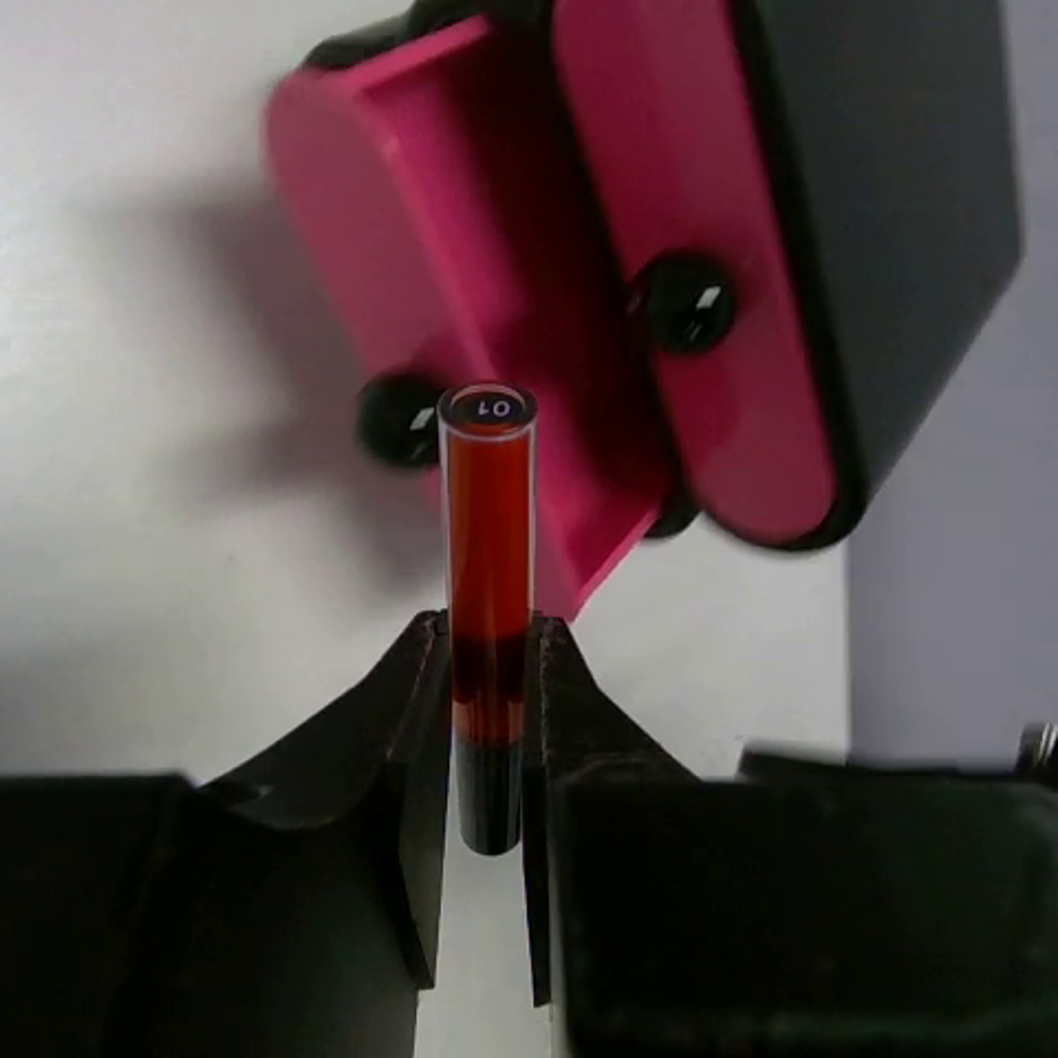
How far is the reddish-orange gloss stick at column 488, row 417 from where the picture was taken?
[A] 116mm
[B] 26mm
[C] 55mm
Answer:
[A]
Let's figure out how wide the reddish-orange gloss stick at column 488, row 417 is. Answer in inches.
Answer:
0.5in
